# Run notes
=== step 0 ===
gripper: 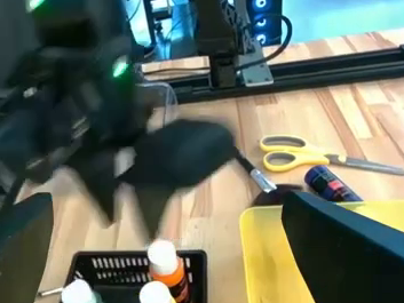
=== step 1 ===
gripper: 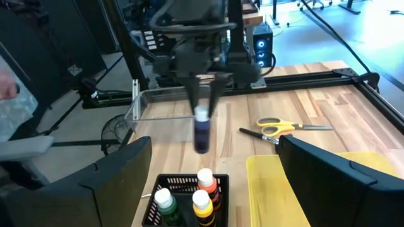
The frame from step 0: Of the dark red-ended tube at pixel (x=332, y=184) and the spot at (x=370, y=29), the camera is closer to the dark red-ended tube at pixel (x=332, y=184).
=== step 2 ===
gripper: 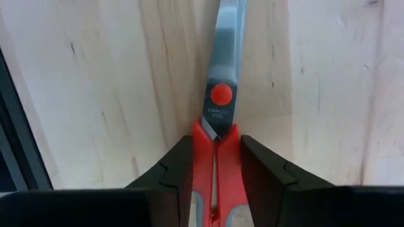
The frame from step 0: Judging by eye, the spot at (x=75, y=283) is 13.3in from the camera.
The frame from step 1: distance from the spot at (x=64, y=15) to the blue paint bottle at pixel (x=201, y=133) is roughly 130.7in
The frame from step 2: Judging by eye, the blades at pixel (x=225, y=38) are 3.5in from the camera.
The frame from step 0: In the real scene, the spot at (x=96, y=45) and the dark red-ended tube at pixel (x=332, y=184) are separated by 14.8in, point to point.
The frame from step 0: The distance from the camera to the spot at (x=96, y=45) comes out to 8.4in.
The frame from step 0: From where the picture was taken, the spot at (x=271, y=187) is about 21.1in away.
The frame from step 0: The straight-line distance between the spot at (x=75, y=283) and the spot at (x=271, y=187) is 11.8in.
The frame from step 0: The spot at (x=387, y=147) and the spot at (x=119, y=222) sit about 15.7in from each other.
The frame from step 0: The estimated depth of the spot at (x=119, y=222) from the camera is 20.5in.
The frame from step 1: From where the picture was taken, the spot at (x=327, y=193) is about 2.9in away.
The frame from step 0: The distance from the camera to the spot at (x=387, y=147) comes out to 22.9in.
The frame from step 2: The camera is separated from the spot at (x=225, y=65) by 3.6in.
